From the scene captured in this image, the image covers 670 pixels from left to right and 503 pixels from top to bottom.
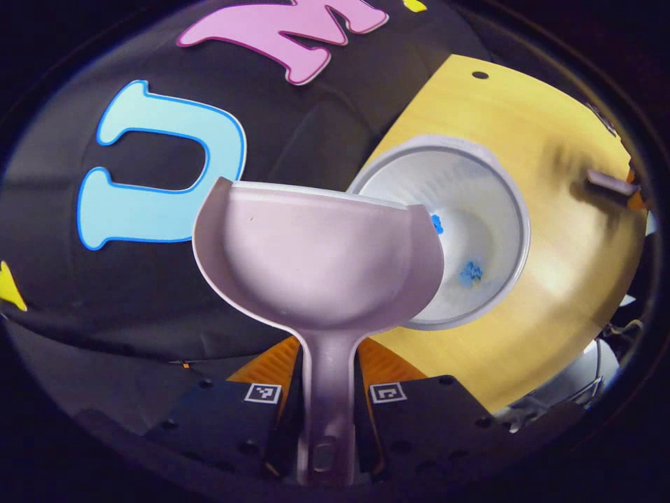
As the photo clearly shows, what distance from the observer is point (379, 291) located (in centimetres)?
14.7

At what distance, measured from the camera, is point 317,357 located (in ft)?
0.320

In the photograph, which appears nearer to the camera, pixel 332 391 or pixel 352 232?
pixel 332 391

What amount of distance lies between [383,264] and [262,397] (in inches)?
4.78

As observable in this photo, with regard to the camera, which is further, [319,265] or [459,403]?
[319,265]

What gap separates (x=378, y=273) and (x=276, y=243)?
0.240ft

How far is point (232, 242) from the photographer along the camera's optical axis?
0.140 metres

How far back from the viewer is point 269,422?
0.156ft

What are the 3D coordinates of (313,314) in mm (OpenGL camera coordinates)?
(-13, -45, -135)

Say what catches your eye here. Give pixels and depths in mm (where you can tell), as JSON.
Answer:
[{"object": "worktop", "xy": [576, 279]}, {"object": "dustpan", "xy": [317, 258], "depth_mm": 147}, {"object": "white bin", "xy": [509, 209]}]

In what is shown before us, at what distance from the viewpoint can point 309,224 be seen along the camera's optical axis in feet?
0.501

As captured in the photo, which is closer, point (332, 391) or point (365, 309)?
point (332, 391)

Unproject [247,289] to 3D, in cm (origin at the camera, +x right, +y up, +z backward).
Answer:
(-5.6, -2.8, -13.3)

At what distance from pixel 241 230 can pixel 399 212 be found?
0.393ft

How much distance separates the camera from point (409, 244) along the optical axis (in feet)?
0.533

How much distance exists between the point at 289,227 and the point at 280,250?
0.019 metres

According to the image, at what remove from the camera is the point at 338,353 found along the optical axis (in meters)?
0.099

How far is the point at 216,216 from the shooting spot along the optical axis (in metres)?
0.137
